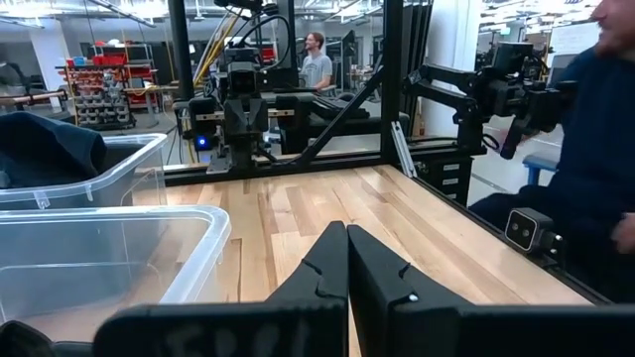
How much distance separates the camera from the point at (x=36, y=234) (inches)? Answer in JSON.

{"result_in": 12.1}

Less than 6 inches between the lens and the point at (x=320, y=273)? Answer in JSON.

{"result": true}

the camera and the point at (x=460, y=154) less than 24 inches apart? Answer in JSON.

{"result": false}

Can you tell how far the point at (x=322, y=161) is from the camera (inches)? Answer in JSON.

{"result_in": 30.9}

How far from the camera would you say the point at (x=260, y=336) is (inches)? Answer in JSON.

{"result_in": 1.4}

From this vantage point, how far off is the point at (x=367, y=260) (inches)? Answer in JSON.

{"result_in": 3.1}

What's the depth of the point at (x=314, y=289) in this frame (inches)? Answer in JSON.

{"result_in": 2.5}

